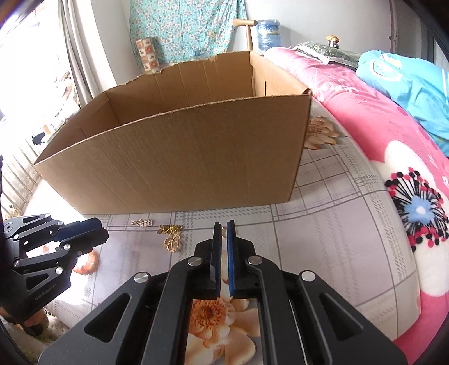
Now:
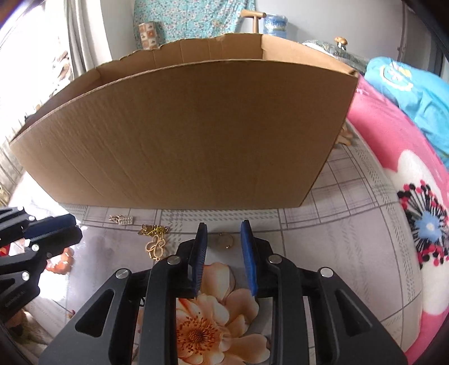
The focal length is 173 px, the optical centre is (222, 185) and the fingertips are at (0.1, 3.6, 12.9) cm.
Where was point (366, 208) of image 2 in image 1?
[349, 198]
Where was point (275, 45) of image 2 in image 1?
[261, 63]
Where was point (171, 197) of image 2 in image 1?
[183, 200]
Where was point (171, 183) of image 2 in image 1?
[182, 189]
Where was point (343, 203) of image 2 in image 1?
[328, 195]
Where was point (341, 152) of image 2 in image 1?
[326, 151]
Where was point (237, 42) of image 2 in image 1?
[228, 62]
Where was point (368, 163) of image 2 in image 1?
[352, 158]
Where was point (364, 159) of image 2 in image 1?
[348, 155]
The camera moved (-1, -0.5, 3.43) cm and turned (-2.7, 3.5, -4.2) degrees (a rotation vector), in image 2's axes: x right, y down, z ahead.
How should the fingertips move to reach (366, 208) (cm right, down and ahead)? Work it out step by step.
Same point in image 1: (349, 198)
Lens distortion: too large to triangulate
Depth ≈ 11.4 cm
Right of the camera ≈ 12.9 cm
Down from the camera ≈ 2.1 cm
From the fingertips = (right, down, depth) − fingertips = (12.9, 2.1, 11.4) − (0.1, 3.6, 12.9) = (12.8, -1.5, -1.5) cm
If I closed now, would that point be between the fingertips? no
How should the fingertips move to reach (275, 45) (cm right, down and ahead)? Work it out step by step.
Same point in image 1: (261, 63)
Lens distortion: too large to triangulate
Depth ≈ 13.6 cm
Right of the camera ≈ 5.8 cm
Down from the camera ≈ -15.4 cm
From the fingertips = (right, down, depth) − fingertips = (5.8, -15.4, 13.6) − (0.1, 3.6, 12.9) = (5.7, -19.0, 0.7) cm
If I closed now, would that point be between the fingertips? no
